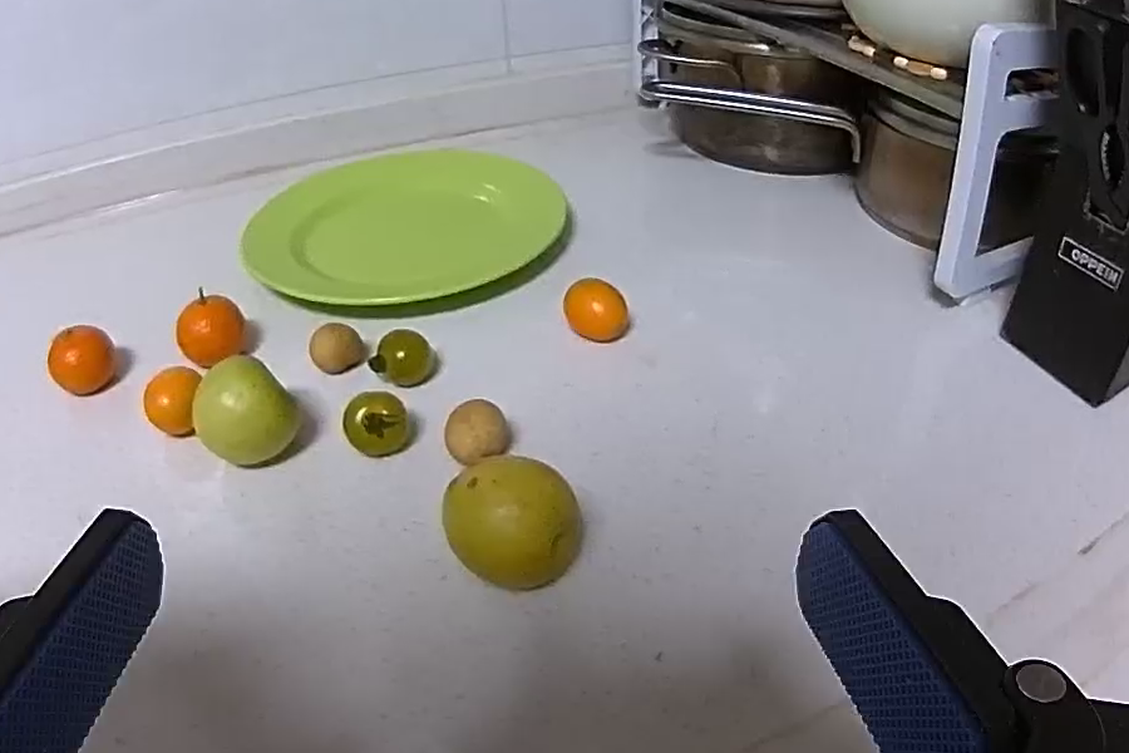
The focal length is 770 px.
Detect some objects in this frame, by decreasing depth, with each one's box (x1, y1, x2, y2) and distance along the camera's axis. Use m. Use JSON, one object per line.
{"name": "green oval plate", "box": [241, 149, 568, 307], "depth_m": 0.533}
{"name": "small orange fruit", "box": [176, 291, 246, 369], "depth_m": 0.400}
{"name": "small orange fruit", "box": [563, 277, 630, 343], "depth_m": 0.397}
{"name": "small orange fruit", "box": [48, 325, 115, 395], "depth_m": 0.387}
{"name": "small green tomato", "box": [369, 329, 435, 388], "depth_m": 0.378}
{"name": "small orange fruit", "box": [143, 366, 202, 437], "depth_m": 0.353}
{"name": "small green tomato", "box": [342, 392, 411, 458], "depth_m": 0.336}
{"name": "green apple", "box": [192, 355, 300, 467], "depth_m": 0.323}
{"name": "yellow-green round fruit", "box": [443, 456, 582, 591], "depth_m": 0.255}

